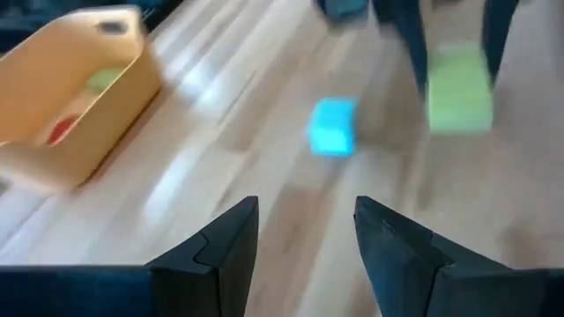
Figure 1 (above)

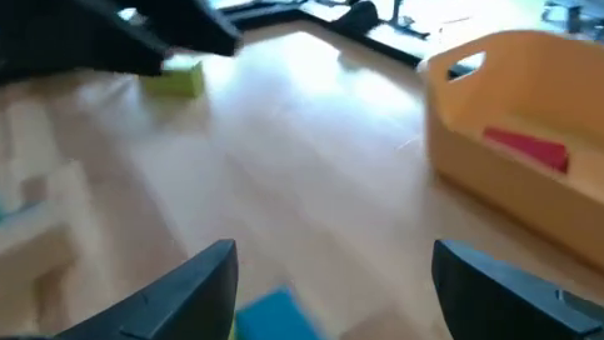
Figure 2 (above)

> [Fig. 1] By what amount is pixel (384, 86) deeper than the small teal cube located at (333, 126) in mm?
53 mm
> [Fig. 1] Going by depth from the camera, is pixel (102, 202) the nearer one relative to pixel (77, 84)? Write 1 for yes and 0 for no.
1
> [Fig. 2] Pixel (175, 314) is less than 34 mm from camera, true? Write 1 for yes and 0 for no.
0
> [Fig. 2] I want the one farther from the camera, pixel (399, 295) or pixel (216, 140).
Pixel (216, 140)
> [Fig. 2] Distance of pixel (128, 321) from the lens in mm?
63 mm
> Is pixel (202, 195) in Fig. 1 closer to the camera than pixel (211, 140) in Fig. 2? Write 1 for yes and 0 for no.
1
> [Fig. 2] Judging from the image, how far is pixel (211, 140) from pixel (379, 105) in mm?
171 mm
